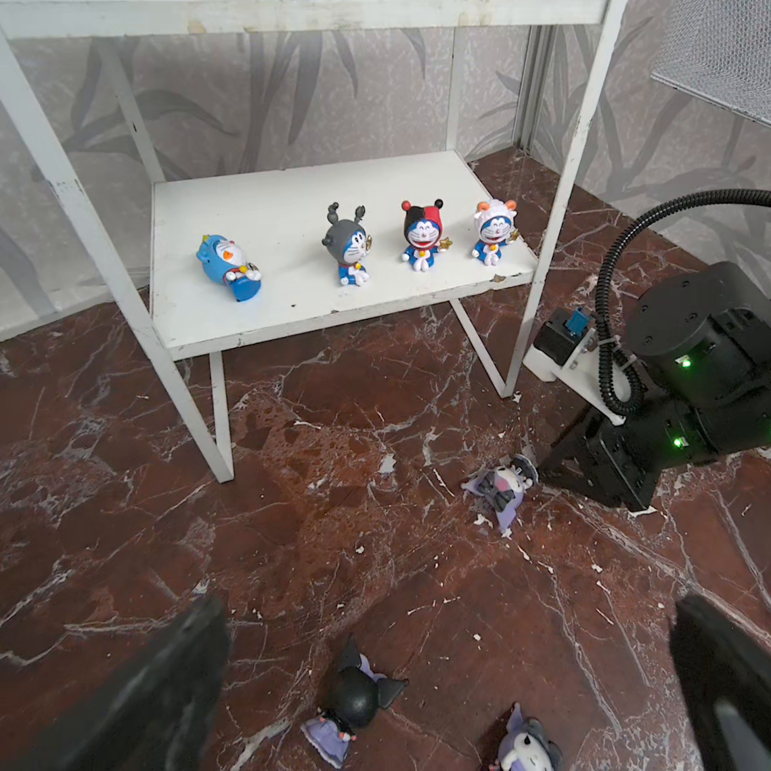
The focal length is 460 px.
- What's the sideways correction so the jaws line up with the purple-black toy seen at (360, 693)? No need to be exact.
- For the purple-black toy seen at (360, 693): 6 cm to the left.
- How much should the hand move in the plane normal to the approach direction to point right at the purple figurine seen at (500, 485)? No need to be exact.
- The sideways and vertical offset from the gripper's axis to the purple figurine seen at (500, 485) is 5 cm to the right and 20 cm down.
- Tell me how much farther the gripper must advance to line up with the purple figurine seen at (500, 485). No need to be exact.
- The purple figurine seen at (500, 485) is 27 cm ahead.
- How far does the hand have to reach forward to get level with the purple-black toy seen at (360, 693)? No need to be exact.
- Estimated 12 cm.
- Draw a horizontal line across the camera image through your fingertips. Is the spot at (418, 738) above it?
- No.
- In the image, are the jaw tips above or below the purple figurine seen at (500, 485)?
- The jaw tips appear below the purple figurine seen at (500, 485) in the image.
